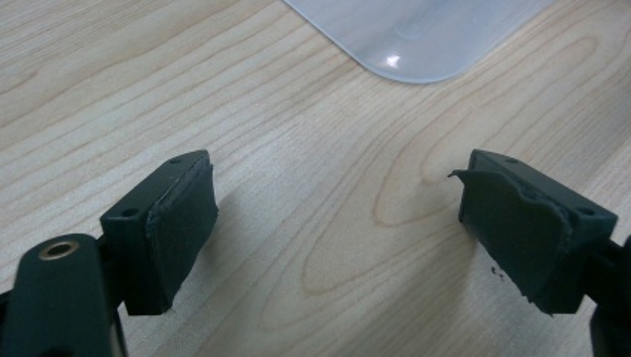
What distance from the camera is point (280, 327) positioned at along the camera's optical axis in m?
0.09

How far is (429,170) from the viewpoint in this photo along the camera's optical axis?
114mm

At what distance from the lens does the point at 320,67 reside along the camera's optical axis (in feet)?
0.43

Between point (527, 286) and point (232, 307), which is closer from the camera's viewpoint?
point (527, 286)

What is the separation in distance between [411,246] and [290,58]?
87 mm

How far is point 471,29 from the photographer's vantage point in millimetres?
139

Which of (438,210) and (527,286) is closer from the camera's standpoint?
(527,286)

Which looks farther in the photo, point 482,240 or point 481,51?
point 481,51

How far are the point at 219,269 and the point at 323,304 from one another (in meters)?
0.03

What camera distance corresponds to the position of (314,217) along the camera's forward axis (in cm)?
10.7

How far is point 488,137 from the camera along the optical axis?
120mm

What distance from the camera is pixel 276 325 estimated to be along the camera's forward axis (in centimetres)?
9.4

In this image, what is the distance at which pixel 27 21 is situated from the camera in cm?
14.0

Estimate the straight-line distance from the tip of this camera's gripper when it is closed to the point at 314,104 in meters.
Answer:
0.03

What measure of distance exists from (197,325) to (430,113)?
0.354ft

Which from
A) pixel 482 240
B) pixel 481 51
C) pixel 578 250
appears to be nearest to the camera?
pixel 578 250

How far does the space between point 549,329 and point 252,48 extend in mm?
144

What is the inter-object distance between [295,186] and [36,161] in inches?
3.67

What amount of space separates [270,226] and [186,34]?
0.09 meters

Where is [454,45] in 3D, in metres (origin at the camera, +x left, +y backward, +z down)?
(-0.058, -0.135, -0.056)

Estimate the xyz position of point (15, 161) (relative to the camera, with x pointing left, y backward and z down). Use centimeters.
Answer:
(10.7, -11.4, -0.6)

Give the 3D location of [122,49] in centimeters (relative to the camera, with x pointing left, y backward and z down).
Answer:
(8.1, -13.4, -5.4)

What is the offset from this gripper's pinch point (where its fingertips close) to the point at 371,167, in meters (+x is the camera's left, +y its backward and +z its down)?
(-0.010, -0.003, -0.006)

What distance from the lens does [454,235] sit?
105 mm

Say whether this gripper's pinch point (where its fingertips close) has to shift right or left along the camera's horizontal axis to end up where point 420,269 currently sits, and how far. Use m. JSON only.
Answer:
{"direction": "right", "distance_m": 0.023}

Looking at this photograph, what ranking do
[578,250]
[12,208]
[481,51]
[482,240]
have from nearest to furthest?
[578,250], [482,240], [12,208], [481,51]

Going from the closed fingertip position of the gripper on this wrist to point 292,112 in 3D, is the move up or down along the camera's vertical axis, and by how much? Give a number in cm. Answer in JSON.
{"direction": "up", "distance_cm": 2.7}
